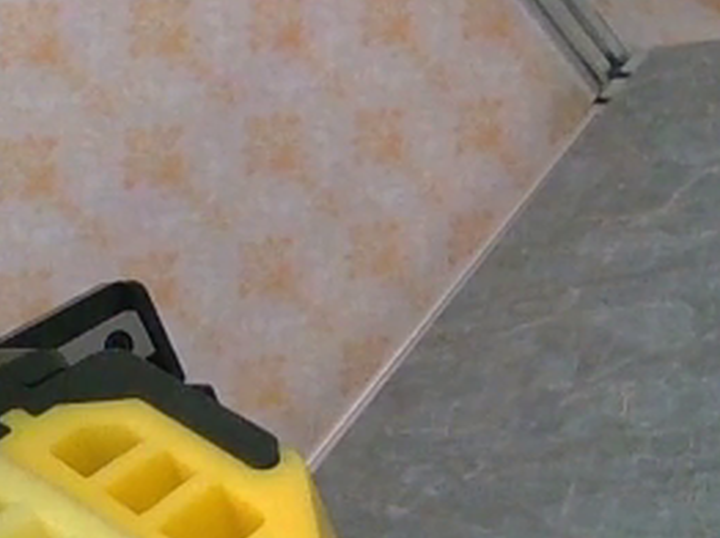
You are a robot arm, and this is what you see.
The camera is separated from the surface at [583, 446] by 23 inches.
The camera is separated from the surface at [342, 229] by 34 inches.
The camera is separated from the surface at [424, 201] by 35 inches.
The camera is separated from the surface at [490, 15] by 35 inches.
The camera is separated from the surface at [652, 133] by 31 inches.
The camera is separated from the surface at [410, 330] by 36 inches.
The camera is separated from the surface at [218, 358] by 33 inches.
